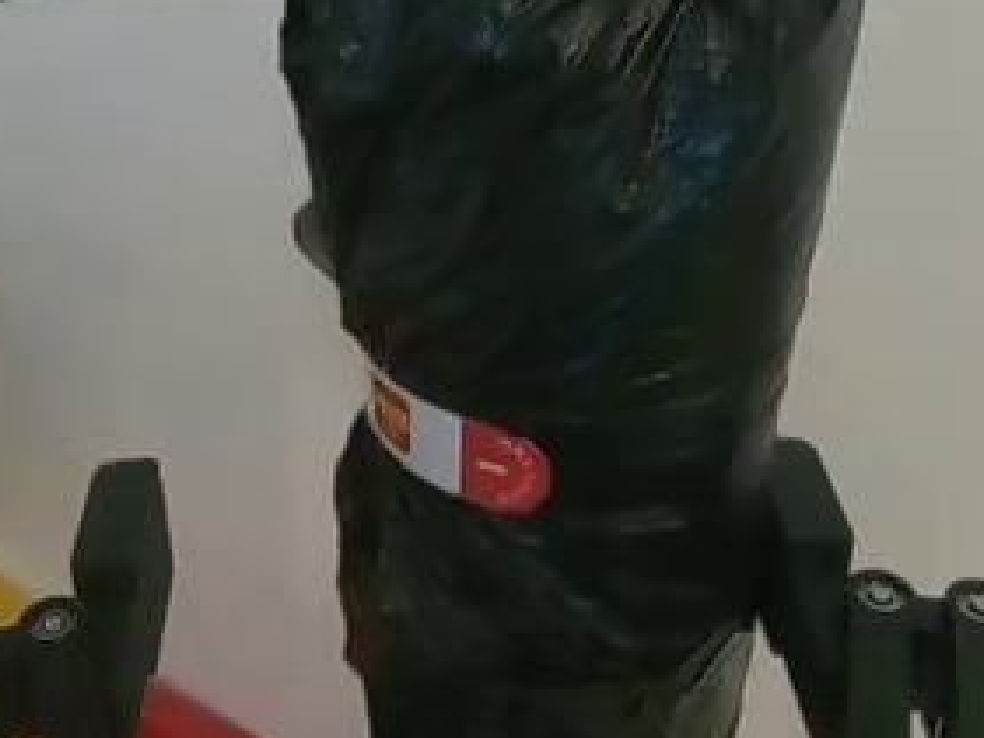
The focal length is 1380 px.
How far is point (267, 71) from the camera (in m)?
0.32
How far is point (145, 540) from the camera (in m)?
0.16
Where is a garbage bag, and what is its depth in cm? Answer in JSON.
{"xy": [572, 159], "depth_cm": 12.3}
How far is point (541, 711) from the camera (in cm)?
15.0
